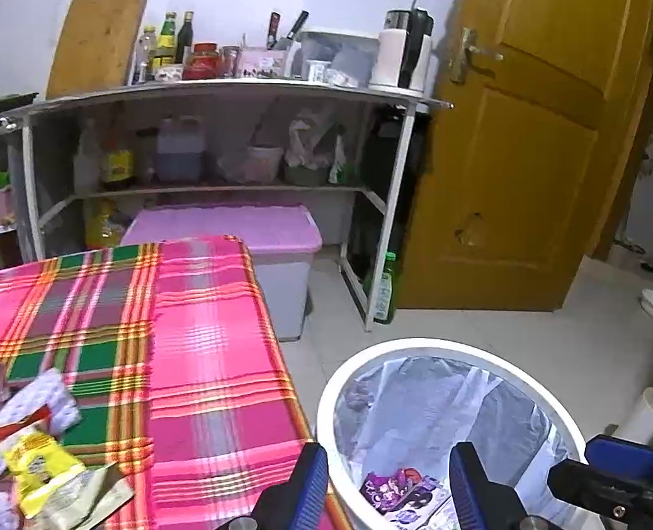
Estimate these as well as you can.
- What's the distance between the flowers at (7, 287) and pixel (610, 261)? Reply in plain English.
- I don't see the flowers anywhere in the frame.
- Point to a plaid tablecloth.
- (206, 352)
